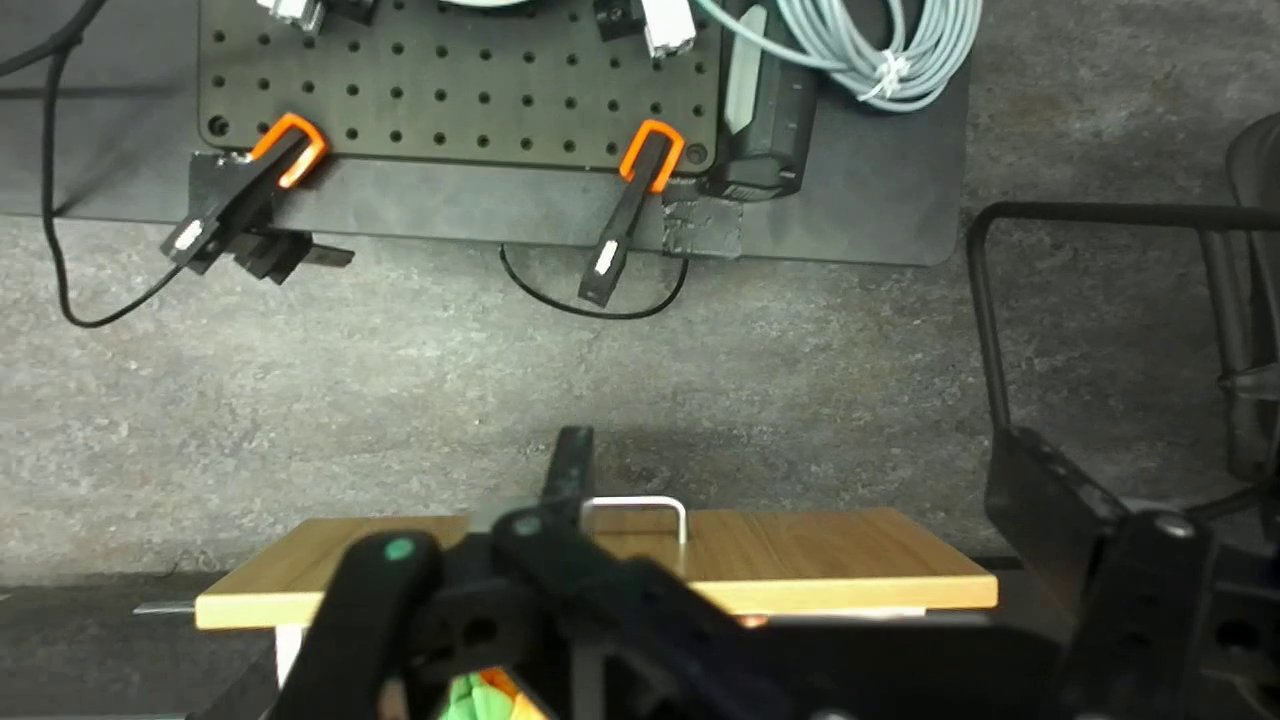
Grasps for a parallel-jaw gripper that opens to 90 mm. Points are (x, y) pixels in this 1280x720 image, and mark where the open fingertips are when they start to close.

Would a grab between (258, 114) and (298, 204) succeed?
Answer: Yes

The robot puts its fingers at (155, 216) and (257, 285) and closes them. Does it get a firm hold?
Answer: Yes

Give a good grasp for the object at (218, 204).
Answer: [[230, 169], [282, 214]]

